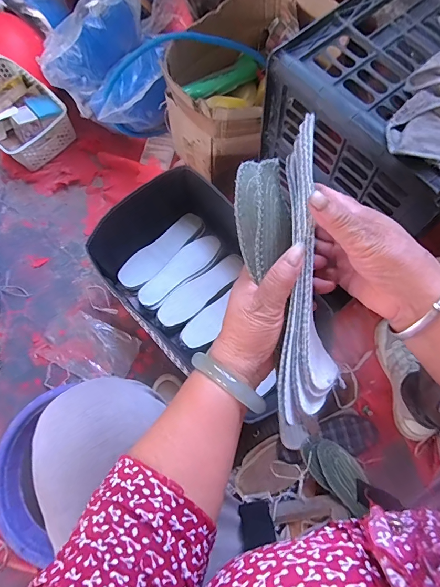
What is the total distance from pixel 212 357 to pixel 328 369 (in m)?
0.11

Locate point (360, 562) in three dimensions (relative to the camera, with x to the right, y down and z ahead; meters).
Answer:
(0.087, 0.166, 0.227)

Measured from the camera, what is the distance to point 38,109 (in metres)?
0.95

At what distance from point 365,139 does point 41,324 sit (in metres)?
0.77

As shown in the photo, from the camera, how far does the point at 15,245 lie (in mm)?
922

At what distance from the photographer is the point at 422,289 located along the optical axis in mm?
268

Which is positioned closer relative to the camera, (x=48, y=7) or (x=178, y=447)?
(x=178, y=447)

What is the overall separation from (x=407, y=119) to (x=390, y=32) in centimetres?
15.6

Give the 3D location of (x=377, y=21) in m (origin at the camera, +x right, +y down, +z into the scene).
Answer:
(0.323, -0.557, 0.755)

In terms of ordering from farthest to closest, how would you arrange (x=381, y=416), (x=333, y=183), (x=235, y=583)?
(x=381, y=416), (x=333, y=183), (x=235, y=583)

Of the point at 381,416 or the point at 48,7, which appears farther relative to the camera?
the point at 48,7

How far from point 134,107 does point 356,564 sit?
91.9 cm

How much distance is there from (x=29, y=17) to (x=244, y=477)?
1202 millimetres

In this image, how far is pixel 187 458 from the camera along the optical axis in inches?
10.60

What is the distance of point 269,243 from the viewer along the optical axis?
0.31 meters

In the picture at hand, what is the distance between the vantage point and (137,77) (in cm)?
84.9

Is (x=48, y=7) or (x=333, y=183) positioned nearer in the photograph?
(x=333, y=183)

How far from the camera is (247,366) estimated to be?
11.79 inches

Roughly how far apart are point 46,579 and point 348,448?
0.61 m

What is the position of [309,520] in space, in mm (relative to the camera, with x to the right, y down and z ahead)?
(168, 426, 694)

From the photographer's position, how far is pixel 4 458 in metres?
0.65

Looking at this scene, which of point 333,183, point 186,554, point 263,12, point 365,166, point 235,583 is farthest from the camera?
point 263,12

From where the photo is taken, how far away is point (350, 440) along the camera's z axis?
72.7 cm
